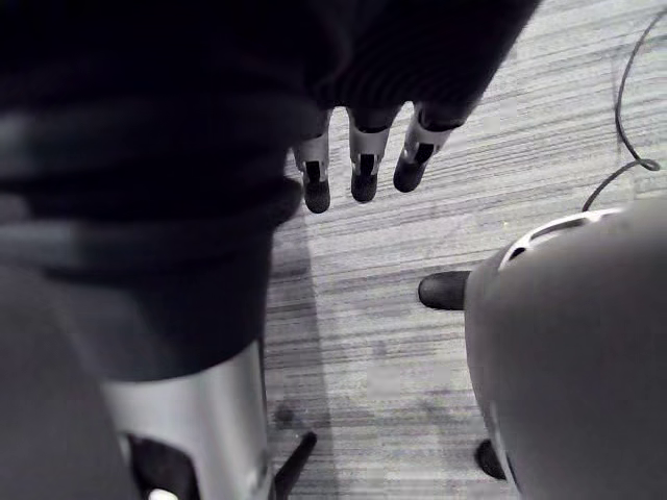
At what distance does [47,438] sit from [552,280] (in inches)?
11.32

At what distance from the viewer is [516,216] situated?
1.854 feet

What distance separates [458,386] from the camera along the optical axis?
572mm

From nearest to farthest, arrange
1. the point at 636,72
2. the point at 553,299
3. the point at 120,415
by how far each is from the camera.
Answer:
1. the point at 120,415
2. the point at 553,299
3. the point at 636,72

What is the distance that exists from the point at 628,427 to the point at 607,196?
575 millimetres

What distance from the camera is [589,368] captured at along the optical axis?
0.126 meters

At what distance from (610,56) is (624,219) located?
2.143 ft

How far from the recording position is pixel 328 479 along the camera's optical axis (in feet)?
2.066

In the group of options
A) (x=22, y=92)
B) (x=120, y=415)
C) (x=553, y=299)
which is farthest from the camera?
(x=553, y=299)

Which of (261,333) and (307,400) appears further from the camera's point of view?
(307,400)

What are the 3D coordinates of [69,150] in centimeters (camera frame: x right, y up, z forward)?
(-3.1, 1.4, 3.8)

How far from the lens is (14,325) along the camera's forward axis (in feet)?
0.589

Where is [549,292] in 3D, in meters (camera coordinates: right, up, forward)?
(0.103, -0.014, 0.145)

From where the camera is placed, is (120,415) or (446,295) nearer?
(120,415)

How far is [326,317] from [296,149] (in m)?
0.553

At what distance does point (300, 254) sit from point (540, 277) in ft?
1.842

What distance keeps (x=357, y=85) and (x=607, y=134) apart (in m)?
0.684

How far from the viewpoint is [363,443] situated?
2.018ft

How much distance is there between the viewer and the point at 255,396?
7.4cm

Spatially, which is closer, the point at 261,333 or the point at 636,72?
the point at 261,333

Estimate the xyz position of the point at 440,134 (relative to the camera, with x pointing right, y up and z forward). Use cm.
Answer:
(5.1, 5.6, 13.9)

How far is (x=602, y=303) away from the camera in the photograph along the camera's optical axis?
0.402 ft

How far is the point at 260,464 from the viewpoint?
77 millimetres
